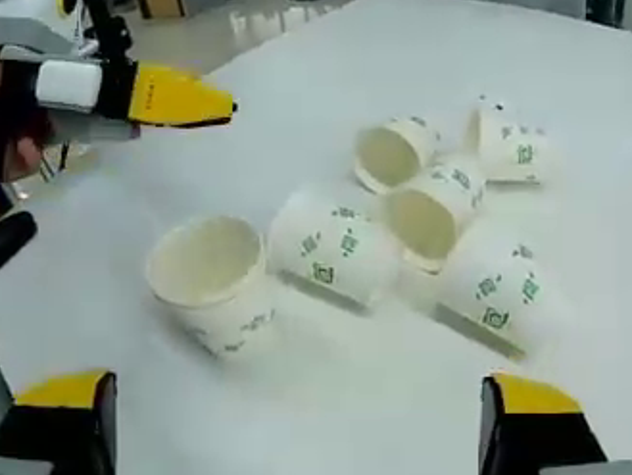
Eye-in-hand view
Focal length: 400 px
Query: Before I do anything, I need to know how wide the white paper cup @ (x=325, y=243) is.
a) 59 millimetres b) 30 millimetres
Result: a)
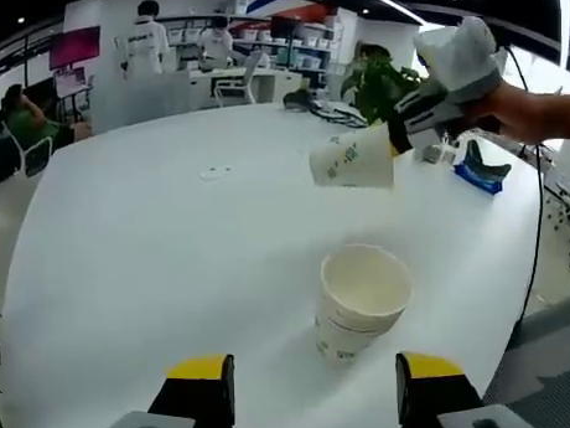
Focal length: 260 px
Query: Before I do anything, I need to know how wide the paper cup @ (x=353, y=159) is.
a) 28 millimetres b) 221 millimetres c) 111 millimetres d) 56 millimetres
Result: d)
